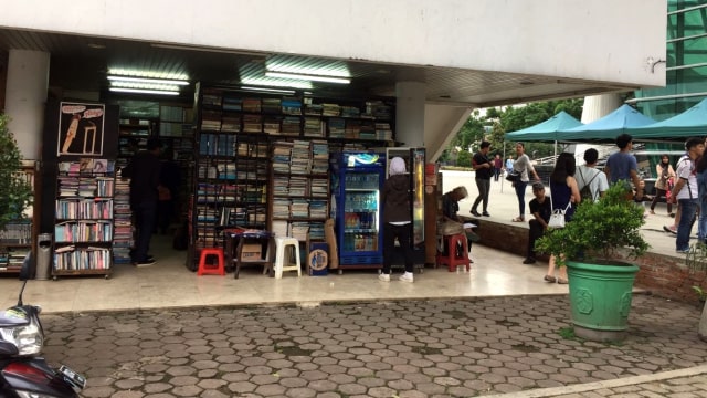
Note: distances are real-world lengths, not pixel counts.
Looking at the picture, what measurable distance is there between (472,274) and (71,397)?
247 inches

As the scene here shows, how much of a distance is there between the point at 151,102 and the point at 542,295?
30.5 ft

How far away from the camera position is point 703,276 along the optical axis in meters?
6.95

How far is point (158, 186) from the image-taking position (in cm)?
830

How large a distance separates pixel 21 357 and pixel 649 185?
70.1 feet

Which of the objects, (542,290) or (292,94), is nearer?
(542,290)

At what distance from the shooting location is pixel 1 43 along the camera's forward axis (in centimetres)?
676

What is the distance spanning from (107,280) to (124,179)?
154 cm

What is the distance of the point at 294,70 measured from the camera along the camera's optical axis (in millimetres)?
8195

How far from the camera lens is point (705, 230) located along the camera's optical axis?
7531mm

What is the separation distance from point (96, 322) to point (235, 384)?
6.83 feet

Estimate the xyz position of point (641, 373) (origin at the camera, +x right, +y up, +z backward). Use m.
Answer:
(2.28, -1.38, -4.55)

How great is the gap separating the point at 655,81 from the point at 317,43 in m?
4.56

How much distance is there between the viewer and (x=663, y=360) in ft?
16.0

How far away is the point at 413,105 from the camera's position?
8.84 metres

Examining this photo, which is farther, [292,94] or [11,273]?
[292,94]

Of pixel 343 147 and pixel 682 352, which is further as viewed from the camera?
pixel 343 147

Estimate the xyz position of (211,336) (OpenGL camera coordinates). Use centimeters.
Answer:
(-125, -121, -508)

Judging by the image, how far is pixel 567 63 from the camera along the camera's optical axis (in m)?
7.22

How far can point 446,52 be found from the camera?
675 centimetres

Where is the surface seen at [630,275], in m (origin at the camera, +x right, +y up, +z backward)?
(2.48, -0.69, -5.15)

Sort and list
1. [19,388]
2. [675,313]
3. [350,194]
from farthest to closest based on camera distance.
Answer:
1. [350,194]
2. [675,313]
3. [19,388]

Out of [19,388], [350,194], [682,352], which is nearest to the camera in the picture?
[19,388]
